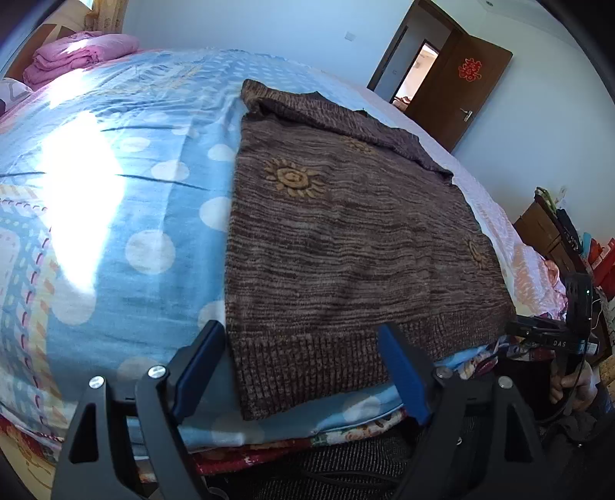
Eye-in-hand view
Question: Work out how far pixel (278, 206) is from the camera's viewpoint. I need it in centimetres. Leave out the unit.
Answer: 17.0

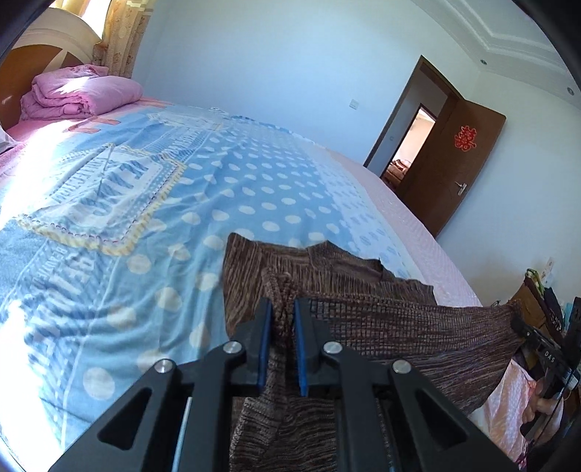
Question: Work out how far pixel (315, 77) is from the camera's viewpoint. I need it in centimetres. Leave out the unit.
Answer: 175.8

